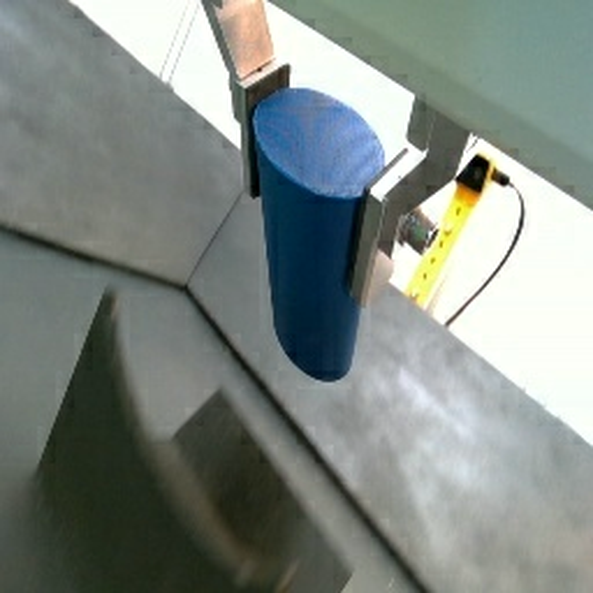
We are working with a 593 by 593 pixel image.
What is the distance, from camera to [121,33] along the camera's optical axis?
894 mm

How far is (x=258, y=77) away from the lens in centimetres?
13.0

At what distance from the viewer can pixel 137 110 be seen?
43.2 cm

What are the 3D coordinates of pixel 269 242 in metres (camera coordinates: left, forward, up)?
(0.007, 0.135, 0.016)

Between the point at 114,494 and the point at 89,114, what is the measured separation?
34.5 centimetres

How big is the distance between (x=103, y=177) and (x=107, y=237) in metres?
0.05

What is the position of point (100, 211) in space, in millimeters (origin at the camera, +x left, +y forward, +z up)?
(197, 377, 68)

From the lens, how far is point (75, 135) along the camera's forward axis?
36.3 centimetres

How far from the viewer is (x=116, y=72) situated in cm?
41.5

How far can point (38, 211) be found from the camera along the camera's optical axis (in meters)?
0.33

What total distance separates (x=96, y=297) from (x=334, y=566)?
0.26 metres

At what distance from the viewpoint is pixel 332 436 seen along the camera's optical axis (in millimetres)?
346

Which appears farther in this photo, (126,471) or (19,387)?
(19,387)

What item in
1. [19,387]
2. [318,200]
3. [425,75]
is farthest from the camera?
[19,387]

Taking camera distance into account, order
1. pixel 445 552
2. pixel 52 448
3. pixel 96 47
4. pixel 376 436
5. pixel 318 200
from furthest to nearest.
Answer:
pixel 96 47 → pixel 376 436 → pixel 445 552 → pixel 52 448 → pixel 318 200

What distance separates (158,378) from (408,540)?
226 mm

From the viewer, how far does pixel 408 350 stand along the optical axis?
1.322ft

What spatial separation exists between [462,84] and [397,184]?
0.04m

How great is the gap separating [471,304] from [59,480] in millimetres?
509

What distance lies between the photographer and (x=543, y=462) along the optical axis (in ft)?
1.09

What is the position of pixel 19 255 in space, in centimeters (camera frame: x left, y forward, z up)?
(22.4, 29.9, 2.7)

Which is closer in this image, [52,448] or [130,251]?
[52,448]

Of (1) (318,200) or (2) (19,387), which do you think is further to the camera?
(2) (19,387)
